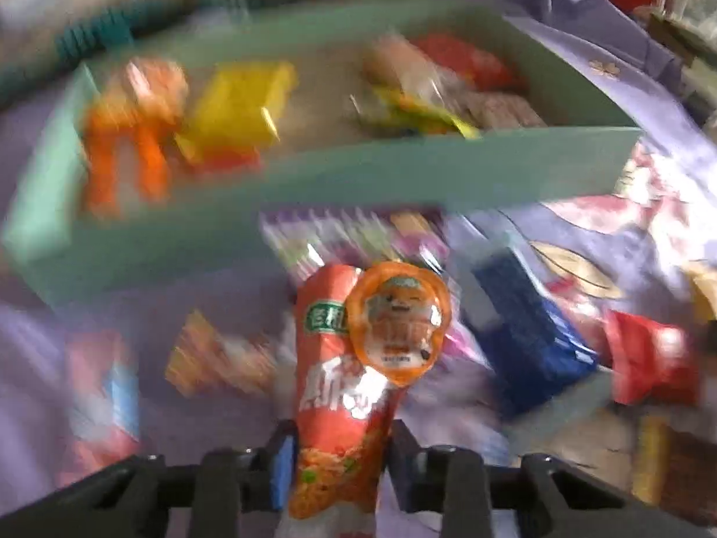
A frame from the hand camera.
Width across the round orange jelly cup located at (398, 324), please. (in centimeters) Close to 3.7 cm.
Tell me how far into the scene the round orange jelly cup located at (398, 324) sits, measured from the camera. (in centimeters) 14.3 cm or so.
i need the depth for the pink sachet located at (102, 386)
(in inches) The camera is 6.8 in from the pink sachet located at (102, 386).
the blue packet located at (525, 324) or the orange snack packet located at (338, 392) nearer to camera The orange snack packet.
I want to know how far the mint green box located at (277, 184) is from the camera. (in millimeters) Depth: 190 mm.
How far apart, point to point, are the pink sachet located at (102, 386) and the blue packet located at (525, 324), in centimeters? About 19.0 cm, straight-line.
